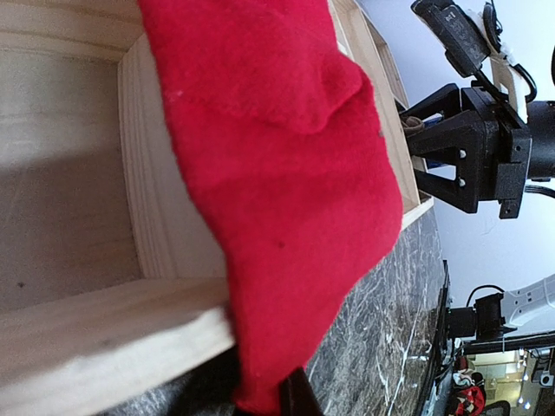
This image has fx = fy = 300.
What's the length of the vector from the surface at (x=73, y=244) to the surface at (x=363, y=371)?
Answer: about 8.1 inches
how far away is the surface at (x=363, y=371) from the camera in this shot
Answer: about 7.6 inches
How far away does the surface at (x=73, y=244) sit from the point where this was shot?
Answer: about 2.7 inches
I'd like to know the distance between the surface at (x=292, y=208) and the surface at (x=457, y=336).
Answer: about 23.7 inches
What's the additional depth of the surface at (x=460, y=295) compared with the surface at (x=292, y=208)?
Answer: about 23.8 inches
